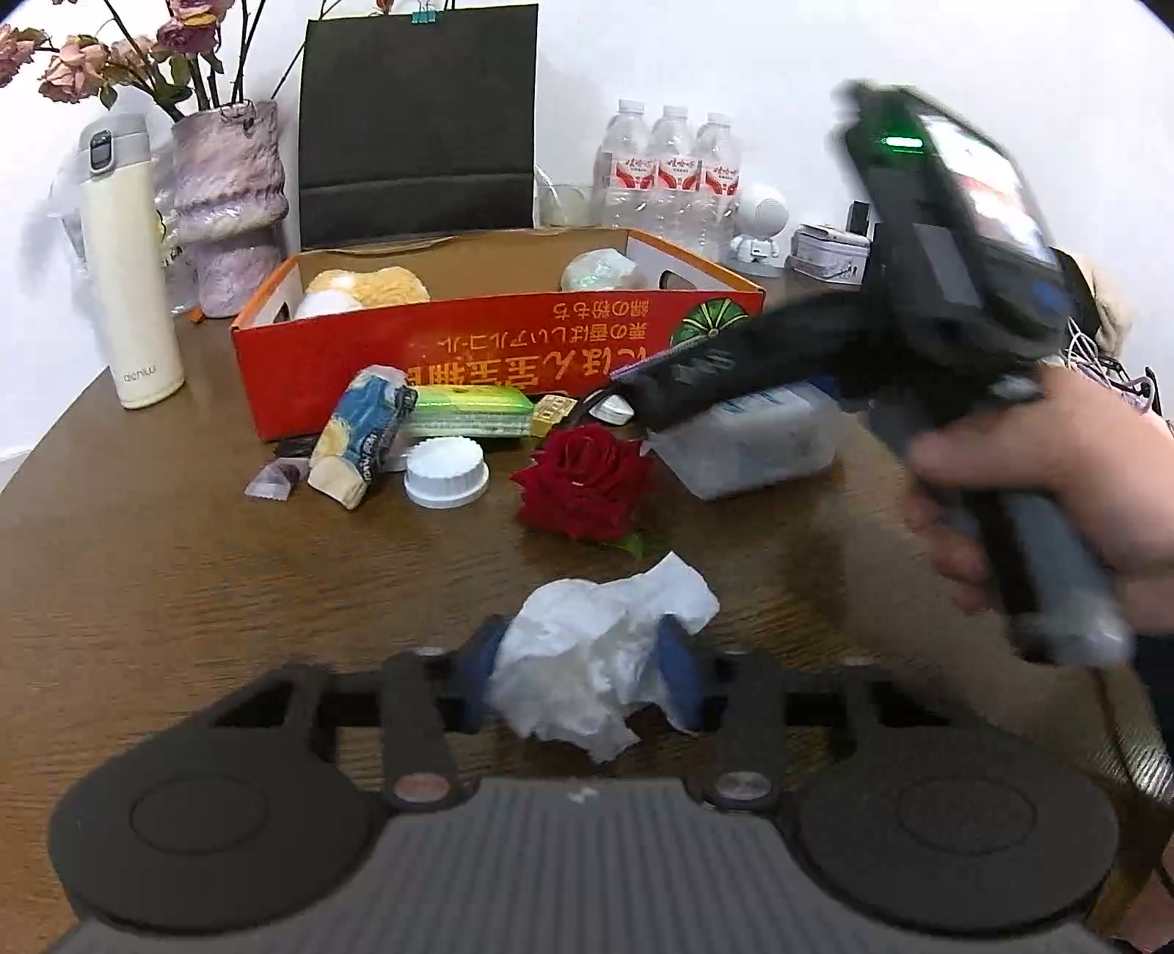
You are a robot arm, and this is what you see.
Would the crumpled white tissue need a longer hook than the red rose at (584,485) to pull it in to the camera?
No.
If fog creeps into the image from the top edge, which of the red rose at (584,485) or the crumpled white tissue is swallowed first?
The red rose.
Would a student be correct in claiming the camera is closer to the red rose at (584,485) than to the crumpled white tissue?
No.
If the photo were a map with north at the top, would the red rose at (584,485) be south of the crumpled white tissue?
No.
